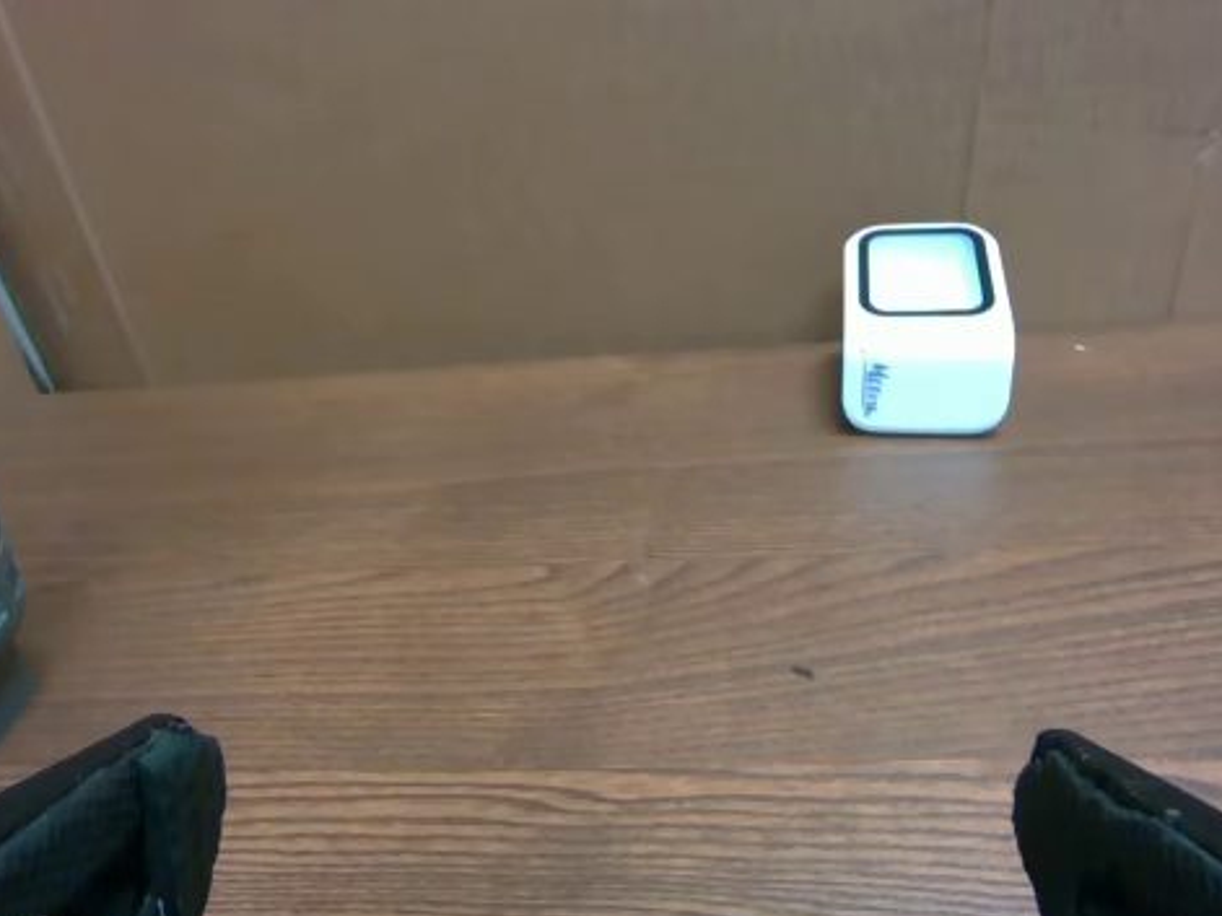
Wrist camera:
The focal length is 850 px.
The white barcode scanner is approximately 3.5 inches in width.
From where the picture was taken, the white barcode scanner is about 18.7 inches away.
